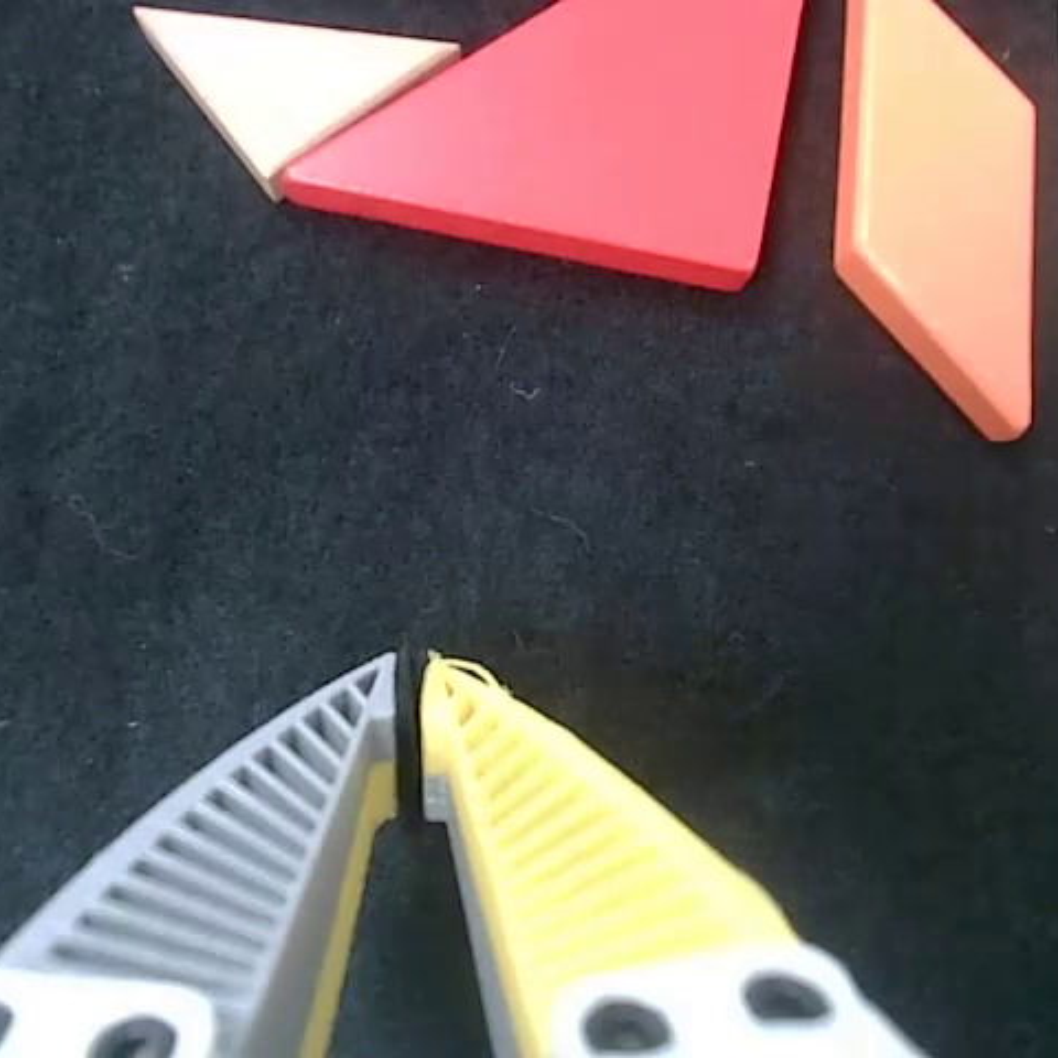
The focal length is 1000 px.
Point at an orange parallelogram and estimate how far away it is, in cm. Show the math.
Pixel: (937, 199)
Edge pixels: (836, 219), (1032, 221)
Size in pixels = √((1032 − 836)² + (221 − 219)²) = 196 px
Physical size ≈ 2.8 cm
Depth = focal length × physical size ÷ size in pixels = 1000 × 2.8 ÷ 196 = 14.3 cm
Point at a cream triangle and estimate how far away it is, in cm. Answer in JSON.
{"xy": [287, 84], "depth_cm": 15.2}
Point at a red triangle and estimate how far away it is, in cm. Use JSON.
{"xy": [602, 122], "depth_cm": 15.1}
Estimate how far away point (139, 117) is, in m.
0.154
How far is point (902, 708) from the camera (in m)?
0.140
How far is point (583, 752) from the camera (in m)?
0.108
